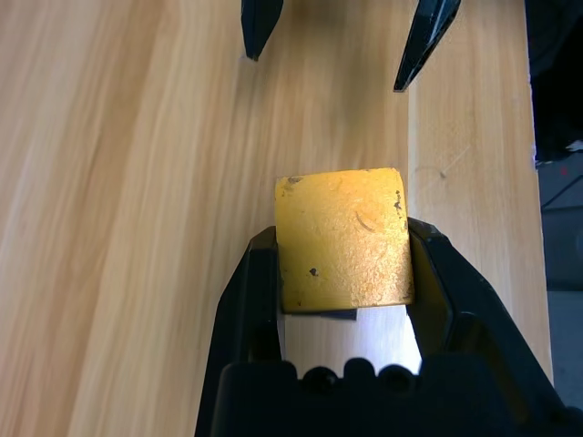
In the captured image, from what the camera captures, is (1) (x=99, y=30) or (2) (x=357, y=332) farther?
(1) (x=99, y=30)

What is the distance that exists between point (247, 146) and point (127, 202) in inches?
3.97

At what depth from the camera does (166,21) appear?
0.305 meters

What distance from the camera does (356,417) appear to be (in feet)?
0.180

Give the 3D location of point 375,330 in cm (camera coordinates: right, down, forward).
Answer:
(5.6, 7.3, 23.9)

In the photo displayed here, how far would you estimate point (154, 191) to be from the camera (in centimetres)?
27.4

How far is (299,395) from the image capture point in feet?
0.193

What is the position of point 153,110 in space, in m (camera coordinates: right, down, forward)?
(-0.111, -0.089, 0.288)

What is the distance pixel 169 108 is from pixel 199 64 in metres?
0.045

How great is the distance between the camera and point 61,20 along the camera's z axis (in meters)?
0.309

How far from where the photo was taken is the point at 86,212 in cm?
27.4

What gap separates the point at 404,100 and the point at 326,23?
9.4 centimetres

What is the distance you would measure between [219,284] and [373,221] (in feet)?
0.563

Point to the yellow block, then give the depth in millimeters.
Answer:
(343, 238), 108 millimeters

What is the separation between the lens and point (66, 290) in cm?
26.1

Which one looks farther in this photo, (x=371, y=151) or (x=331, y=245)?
(x=371, y=151)

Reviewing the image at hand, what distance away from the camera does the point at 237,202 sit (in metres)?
0.268

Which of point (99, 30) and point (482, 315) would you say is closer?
point (482, 315)
